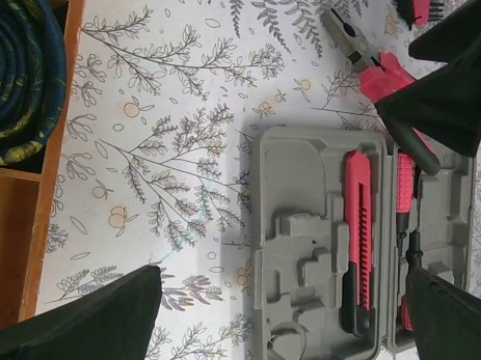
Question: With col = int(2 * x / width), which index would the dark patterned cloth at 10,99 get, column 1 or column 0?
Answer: Column 0.

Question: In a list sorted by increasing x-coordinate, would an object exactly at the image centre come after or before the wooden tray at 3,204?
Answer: After.

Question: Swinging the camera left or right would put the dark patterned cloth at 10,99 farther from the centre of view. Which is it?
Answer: Right.

